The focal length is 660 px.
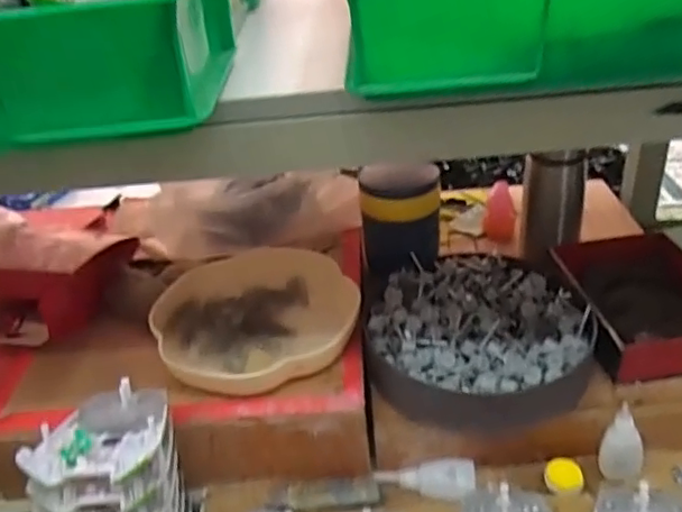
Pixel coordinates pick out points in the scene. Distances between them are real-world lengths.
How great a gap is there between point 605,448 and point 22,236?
66.8cm

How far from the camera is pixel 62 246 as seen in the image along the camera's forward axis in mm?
733

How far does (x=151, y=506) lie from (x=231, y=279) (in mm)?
268

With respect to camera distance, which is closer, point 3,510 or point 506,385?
point 506,385

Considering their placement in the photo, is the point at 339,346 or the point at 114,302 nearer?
the point at 339,346

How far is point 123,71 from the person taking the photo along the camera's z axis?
377 millimetres

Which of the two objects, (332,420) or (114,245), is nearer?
(332,420)

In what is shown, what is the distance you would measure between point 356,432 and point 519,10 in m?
0.373

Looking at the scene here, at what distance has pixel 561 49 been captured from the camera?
1.275 ft

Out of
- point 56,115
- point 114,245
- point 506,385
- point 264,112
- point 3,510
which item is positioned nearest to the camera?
point 56,115

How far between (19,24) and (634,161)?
802mm

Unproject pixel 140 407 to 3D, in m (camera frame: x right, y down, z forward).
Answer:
(-0.169, 0.127, 0.555)

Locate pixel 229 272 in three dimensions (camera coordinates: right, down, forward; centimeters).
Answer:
(-12.1, 1.8, 71.5)

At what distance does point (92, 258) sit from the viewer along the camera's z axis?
706mm

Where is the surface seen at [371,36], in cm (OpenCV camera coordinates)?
(1.8, -13.1, 39.2)

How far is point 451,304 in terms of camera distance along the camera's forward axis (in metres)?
0.639

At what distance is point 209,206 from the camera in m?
0.739

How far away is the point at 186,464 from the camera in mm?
600

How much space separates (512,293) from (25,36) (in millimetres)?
487

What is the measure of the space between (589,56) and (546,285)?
31.9 cm

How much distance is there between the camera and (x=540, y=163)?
698mm

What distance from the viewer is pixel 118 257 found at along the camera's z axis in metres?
0.740

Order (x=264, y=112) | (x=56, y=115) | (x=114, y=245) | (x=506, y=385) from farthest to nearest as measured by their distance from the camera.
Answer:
(x=114, y=245), (x=506, y=385), (x=264, y=112), (x=56, y=115)
